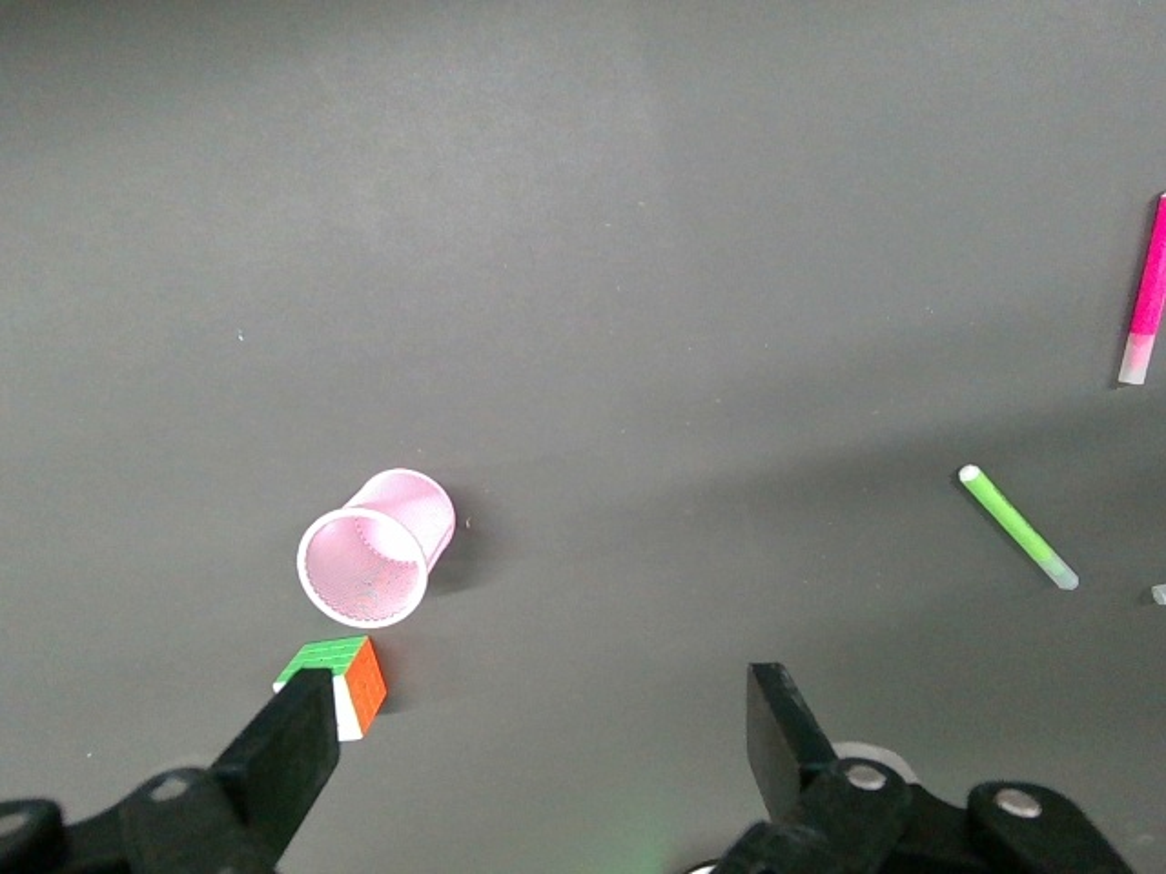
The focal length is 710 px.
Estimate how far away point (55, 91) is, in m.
0.50
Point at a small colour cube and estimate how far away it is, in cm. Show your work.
Position in the image: (357, 681)
Opposite edges: (302, 649), (378, 707)
Size in pixels = √((378 - 302)² + (707 - 649)²) = 96 px
Real size ≈ 8.3 cm
Depth = focal length · real size / size in pixels = 710 · 8.3 / 96 = 61.4 cm
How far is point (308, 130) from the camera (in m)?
0.49
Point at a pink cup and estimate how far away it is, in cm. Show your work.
Position in the image: (367, 559)
Opposite edges: (316, 603), (448, 501)
Size in pixels = √((448 - 316)² + (603 - 501)²) = 167 px
Real size ≈ 12.8 cm
Depth = focal length · real size / size in pixels = 710 · 12.8 / 167 = 54.4 cm
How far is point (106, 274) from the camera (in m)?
0.53
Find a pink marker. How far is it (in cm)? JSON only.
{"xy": [1135, 359], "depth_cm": 49.6}
